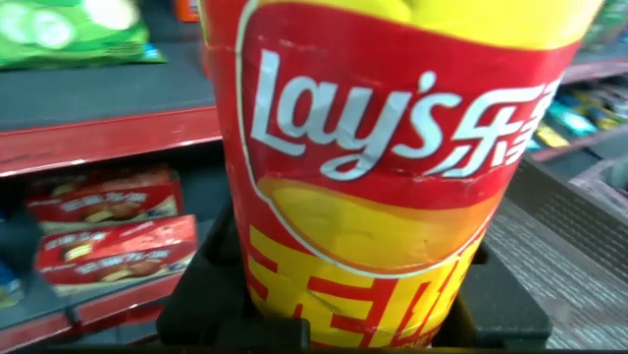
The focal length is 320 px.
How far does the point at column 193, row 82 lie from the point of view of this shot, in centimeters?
The camera is 38.5 cm from the point at column 193, row 82.
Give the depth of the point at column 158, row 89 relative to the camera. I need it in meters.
Maybe 0.363 m.
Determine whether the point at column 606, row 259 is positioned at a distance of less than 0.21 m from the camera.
no
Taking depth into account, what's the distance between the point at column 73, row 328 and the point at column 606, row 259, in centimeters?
roughly 94.4 cm
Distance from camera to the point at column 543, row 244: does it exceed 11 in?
yes
